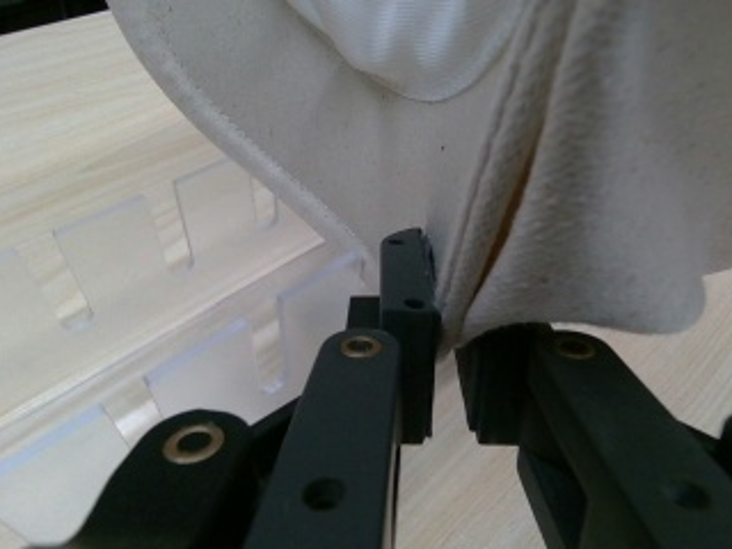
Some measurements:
### Depth to the cloth at (x=559, y=172), please. Roughly is fine. Answer in a sentence.
The image puts the cloth at (x=559, y=172) at a depth of 0.06 metres.

### Compute the norm of the vector from the spot at pixel (x=236, y=99) to the cloth at (x=559, y=172). Roughly is fine. Answer in a sentence.
distance from the spot at pixel (x=236, y=99) to the cloth at (x=559, y=172) is roughly 0.12 metres

### Can you tell if the spot at pixel (x=422, y=328) is more than 0.04 metres away from the camera? Reply YES or NO.
YES

### Which is closer to the camera if you compare the spot at pixel (x=666, y=371) and the spot at pixel (x=444, y=90)? Answer in a sentence.
Of the spot at pixel (x=666, y=371) and the spot at pixel (x=444, y=90), nearest the camera position is the spot at pixel (x=444, y=90).

